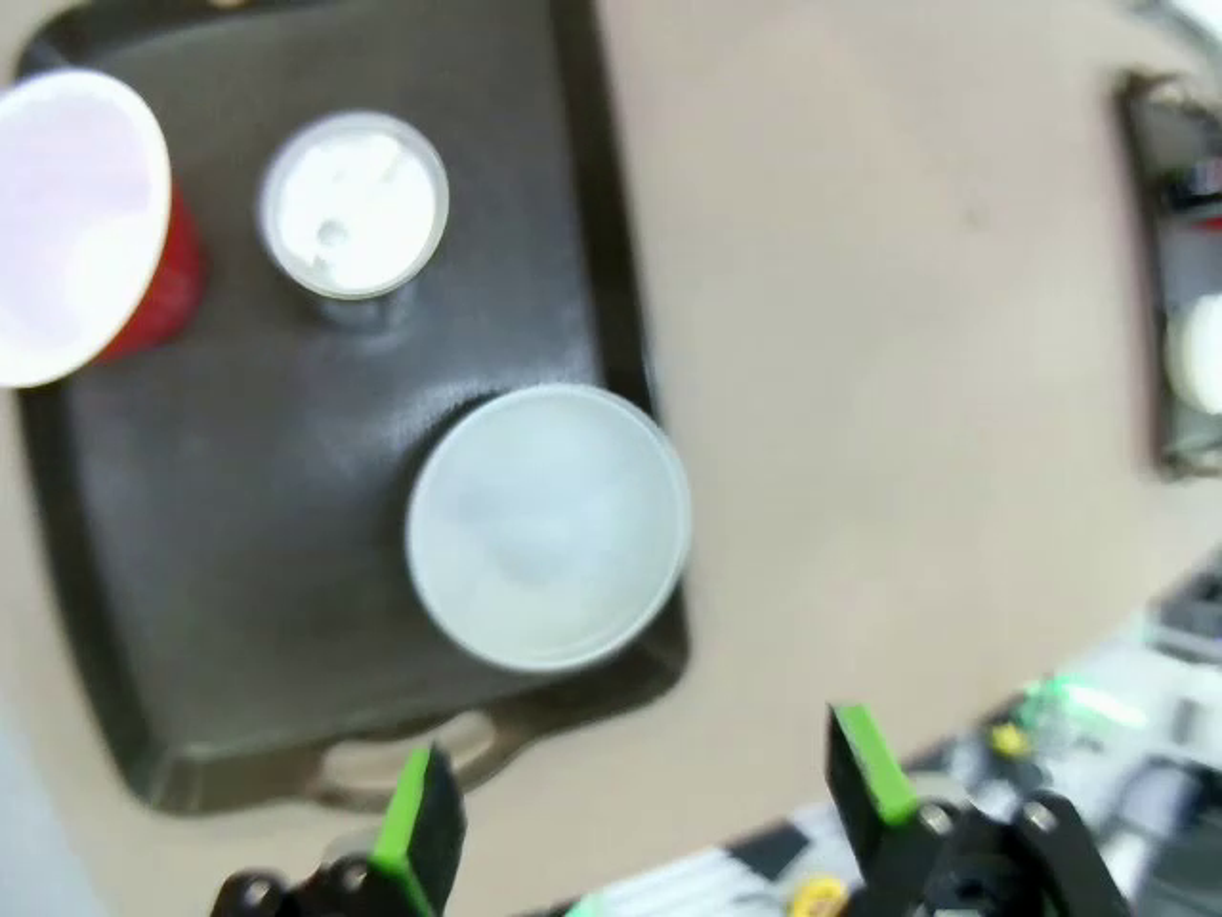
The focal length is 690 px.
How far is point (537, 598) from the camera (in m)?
0.30
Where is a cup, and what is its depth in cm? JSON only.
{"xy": [79, 220], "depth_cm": 15.3}
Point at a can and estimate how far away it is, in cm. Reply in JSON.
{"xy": [354, 205], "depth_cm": 17.2}
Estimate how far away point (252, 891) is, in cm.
8.4
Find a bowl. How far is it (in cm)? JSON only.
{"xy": [548, 526], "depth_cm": 31.1}
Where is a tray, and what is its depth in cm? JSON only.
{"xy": [230, 495], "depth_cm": 27.1}
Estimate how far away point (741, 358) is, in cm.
34.8
